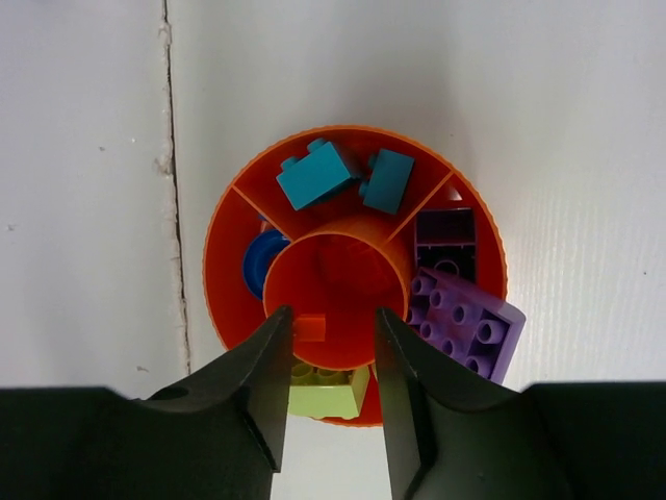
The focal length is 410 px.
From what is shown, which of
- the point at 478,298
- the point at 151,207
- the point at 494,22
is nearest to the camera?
the point at 478,298

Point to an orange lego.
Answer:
(309, 328)

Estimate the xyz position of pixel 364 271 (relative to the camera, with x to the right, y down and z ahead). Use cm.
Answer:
(1.5, 1.0, 24.8)

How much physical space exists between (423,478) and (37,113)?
0.372m

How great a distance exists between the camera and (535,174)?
254mm

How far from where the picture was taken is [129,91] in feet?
0.957

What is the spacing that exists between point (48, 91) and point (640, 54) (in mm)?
397

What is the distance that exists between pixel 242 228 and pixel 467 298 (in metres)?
0.129

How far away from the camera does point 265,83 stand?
27.5 cm

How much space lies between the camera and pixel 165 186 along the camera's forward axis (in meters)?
0.301

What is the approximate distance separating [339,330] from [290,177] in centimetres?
8.0

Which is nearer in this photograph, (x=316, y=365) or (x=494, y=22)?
(x=316, y=365)

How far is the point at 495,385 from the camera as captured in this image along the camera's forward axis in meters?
0.077

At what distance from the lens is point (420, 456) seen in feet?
0.228

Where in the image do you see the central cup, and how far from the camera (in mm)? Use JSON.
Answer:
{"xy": [338, 260], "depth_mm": 253}

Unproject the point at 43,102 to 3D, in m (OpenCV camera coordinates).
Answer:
(-0.224, -0.115, 0.306)

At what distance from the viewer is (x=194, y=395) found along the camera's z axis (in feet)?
0.235

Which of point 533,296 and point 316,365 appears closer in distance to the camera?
point 316,365

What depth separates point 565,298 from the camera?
0.265 m
